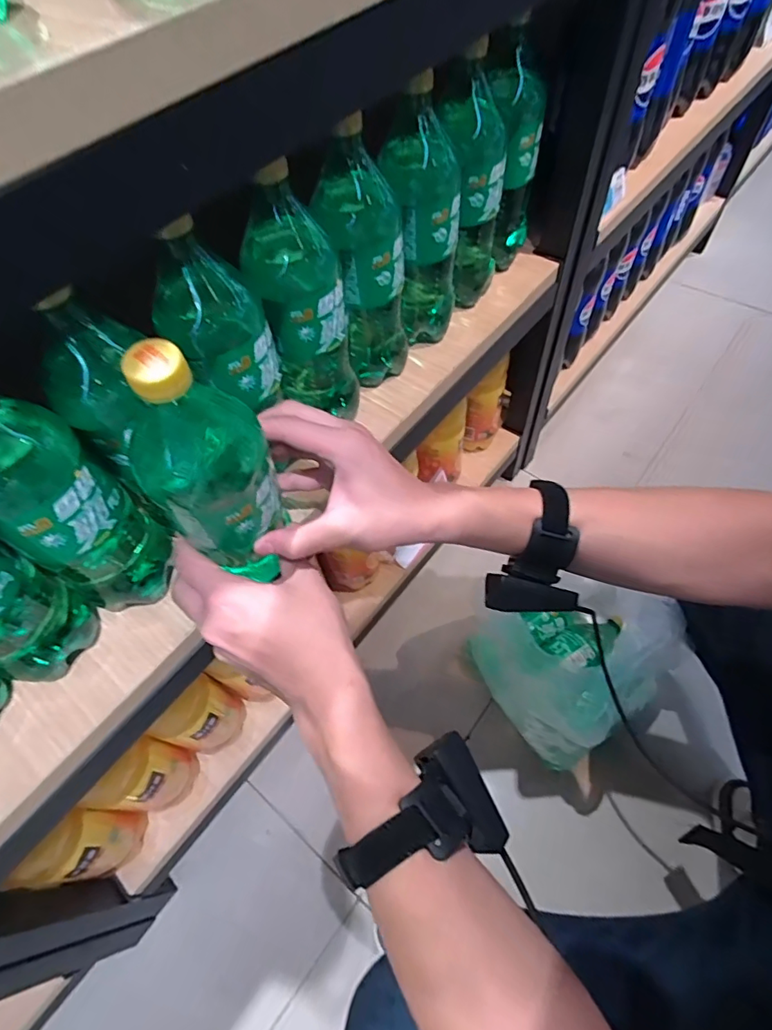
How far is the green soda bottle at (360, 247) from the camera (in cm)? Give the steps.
Endpoints: (335, 126), (400, 373)
Real span ≈ 24.4 cm
Span in the image = sqrt((400 - 335)^2 + (373 - 126)^2) = 255 px
Focal length ≈ 500 px
Depth = focal length * real span / span in the image = 500 * 24.4 / 255 = 47.8 cm
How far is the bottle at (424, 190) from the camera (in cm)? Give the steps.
Endpoints: (408, 83), (445, 333)
Real span ≈ 25.4 cm
Span in the image = sqrt((445 - 408)^2 + (333 - 83)^2) = 253 px
Depth = focal length * real span / span in the image = 500 * 25.4 / 253 = 50.2 cm
